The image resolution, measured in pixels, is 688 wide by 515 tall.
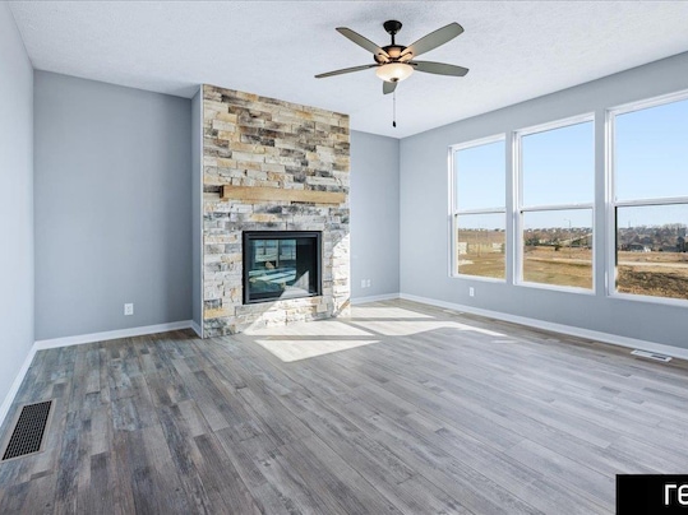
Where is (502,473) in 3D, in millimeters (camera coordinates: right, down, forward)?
(794, 1082, 1883)

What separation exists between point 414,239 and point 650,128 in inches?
144

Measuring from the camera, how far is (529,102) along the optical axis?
480cm

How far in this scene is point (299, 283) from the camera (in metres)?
5.29

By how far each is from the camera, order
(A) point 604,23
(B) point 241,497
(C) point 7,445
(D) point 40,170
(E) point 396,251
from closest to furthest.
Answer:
(B) point 241,497 < (C) point 7,445 < (A) point 604,23 < (D) point 40,170 < (E) point 396,251

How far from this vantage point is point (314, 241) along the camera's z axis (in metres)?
5.38

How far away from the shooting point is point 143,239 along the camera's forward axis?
472 cm

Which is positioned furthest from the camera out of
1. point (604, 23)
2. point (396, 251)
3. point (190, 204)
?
point (396, 251)

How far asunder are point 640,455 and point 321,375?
7.22ft

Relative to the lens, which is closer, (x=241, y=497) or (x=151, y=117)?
(x=241, y=497)

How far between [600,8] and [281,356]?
3963 millimetres

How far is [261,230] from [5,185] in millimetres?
2441

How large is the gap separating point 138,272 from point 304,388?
283 centimetres

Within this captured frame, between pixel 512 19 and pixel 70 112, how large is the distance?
14.7 feet

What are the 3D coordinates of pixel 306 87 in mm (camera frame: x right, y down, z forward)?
(-423, -1993, 4521)

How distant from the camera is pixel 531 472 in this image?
1883mm

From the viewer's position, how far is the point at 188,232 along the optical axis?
16.3 feet

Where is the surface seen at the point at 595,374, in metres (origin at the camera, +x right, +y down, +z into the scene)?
(2.13, 0.99, 3.14)

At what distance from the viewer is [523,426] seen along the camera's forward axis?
2.34 meters

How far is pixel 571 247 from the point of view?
4.49m

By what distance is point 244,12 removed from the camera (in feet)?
9.81

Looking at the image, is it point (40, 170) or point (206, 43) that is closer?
point (206, 43)

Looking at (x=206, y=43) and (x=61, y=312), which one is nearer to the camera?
(x=206, y=43)
